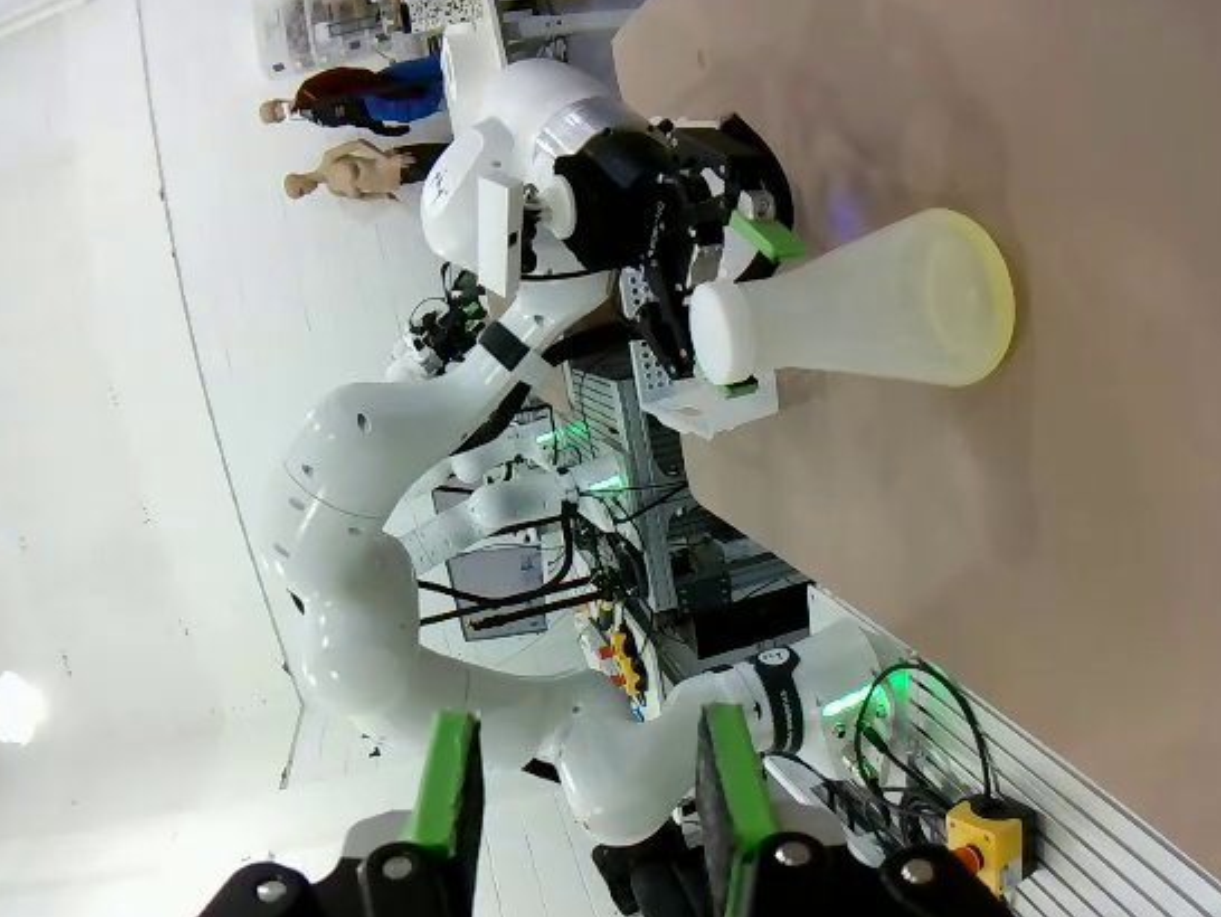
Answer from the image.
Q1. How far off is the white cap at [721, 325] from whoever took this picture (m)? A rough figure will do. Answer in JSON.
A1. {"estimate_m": 0.38}

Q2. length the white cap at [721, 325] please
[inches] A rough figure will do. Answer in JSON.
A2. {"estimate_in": 2}

